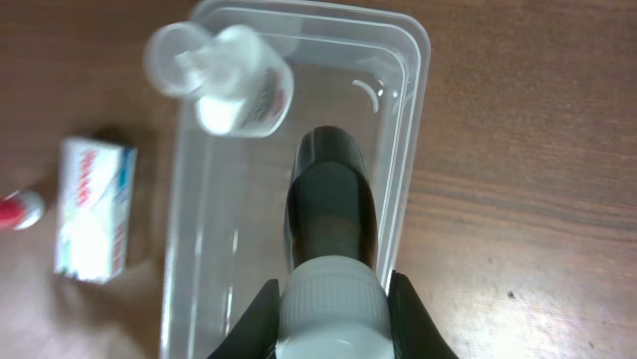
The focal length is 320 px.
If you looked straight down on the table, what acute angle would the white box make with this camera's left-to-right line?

80 degrees

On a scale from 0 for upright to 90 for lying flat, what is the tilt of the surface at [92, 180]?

89 degrees

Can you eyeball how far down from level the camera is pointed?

81 degrees

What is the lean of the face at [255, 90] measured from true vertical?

2 degrees

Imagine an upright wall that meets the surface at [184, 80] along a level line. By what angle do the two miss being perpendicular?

28 degrees

